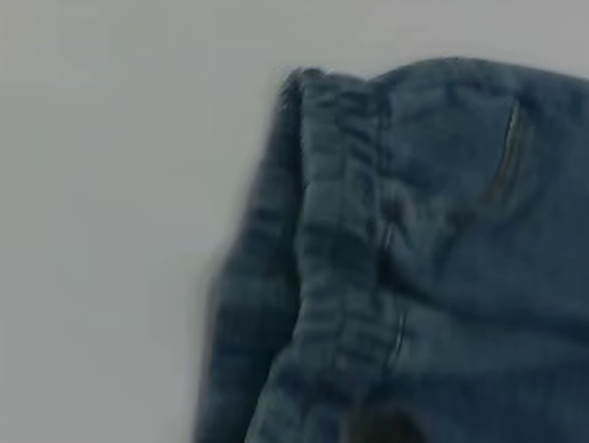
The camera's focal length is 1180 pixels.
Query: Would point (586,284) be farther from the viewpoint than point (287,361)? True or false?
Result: True.
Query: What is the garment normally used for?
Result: Wearing as clothing
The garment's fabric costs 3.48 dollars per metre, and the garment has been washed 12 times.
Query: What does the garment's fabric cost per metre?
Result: The garment's fabric costs 3.48 dollars per metre.
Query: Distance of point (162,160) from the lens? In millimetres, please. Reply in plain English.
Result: The scene depth at point (162,160) is 544 millimetres.
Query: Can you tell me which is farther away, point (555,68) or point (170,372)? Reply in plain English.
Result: Of point (555,68) and point (170,372), the more distant from the viewpoint is point (555,68).
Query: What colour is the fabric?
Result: The fabric is dark blue.
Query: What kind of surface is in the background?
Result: A plain, pale grey surface
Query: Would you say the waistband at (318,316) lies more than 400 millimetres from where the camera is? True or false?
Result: True.
